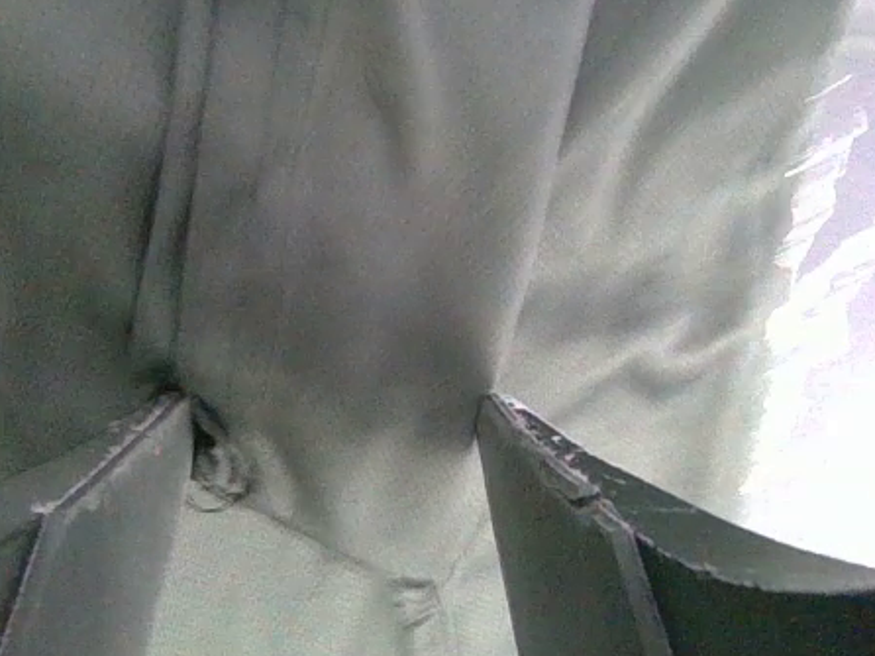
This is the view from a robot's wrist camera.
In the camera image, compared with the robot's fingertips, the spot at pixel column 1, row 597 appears lower.
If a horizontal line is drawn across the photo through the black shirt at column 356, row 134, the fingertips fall below it.
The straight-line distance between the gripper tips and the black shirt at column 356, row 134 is 0.05 m.
